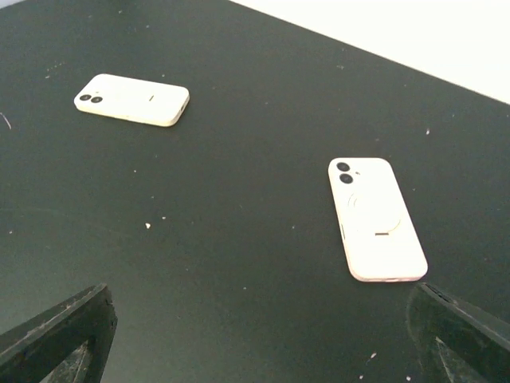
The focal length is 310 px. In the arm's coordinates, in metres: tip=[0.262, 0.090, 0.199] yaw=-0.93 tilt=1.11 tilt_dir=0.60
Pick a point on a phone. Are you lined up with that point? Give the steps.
Phone: at (379, 238)
Where the gripper would land if lowered vertically: (244, 380)
Error right in the image ≈ 0.134 m
Error up in the image ≈ 0.123 m
Image right, in the arm's axes = (cos(yaw), sin(yaw)) = (cos(-0.93), sin(-0.93)) = (0.598, -0.802)
Image up, in the arm's axes = (-sin(yaw), cos(yaw)) = (0.802, 0.598)
Move = error right × image right + error up × image up = 0.134 × (0.598, -0.802) + 0.123 × (0.802, 0.598) = (0.179, -0.034) m
Goal = tip + move = (0.262, 0.090) + (0.179, -0.034) = (0.441, 0.056) m
Distance to move = √(0.179² + (-0.034)²) = 0.182 m
Lined up (within 0.02 m)? 0.182 ≥ 0.02, so no
